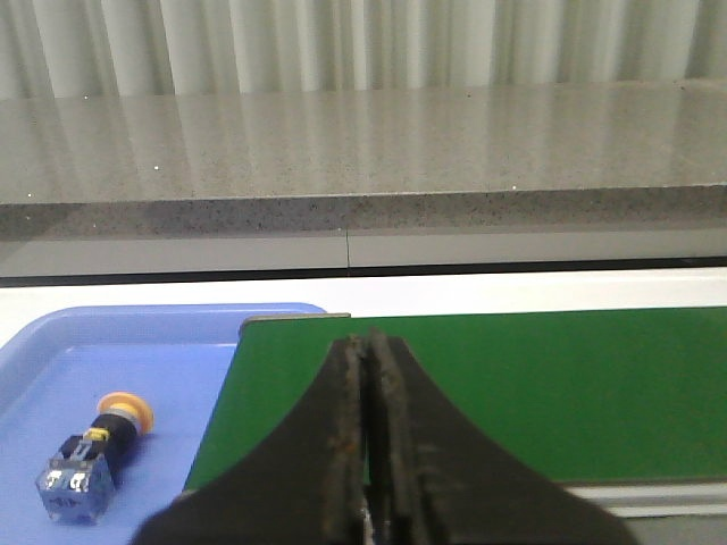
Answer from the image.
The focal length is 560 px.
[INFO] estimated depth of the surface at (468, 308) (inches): 21
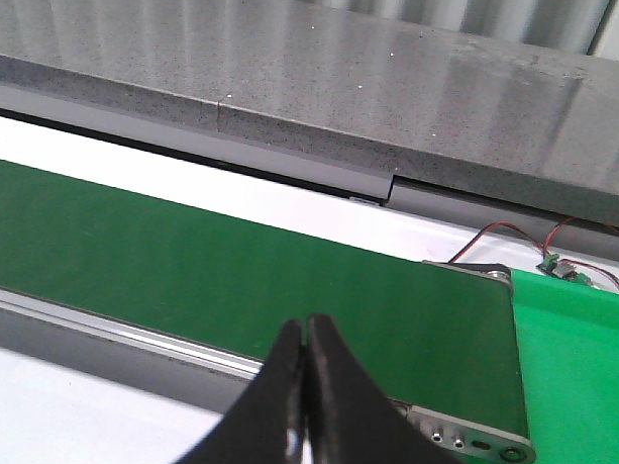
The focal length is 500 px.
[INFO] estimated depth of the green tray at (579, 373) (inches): 18
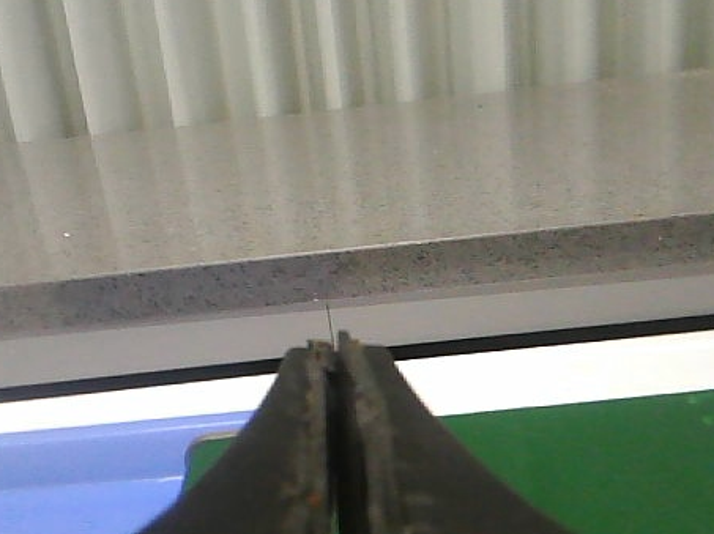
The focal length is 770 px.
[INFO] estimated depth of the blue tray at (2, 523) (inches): 18
